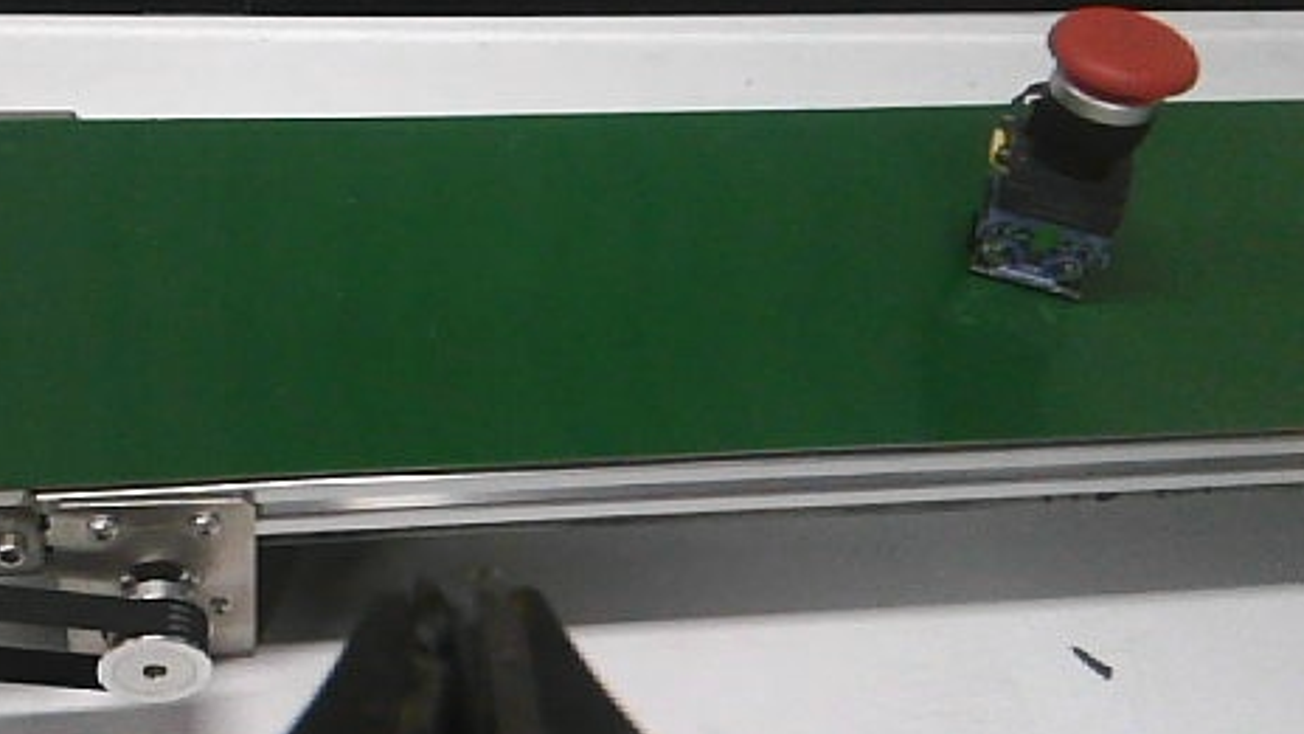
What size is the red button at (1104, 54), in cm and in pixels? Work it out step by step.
True size: about 3.8 cm
Endpoints: (1055, 54), (1195, 54)
Size in pixels = 1195 - 1055 = 140 px
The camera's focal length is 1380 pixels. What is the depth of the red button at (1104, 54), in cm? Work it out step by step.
Depth = focal length * true size / size in pixels = 1380 * 3.8 / 140 = 37.5 cm
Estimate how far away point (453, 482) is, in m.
0.351
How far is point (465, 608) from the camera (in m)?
0.107
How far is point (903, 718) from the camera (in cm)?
39.2
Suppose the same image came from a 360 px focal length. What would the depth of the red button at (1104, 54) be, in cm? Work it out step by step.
Depth = focal length * true size / size in pixels = 360 * 3.8 / 140 = 9.8 cm
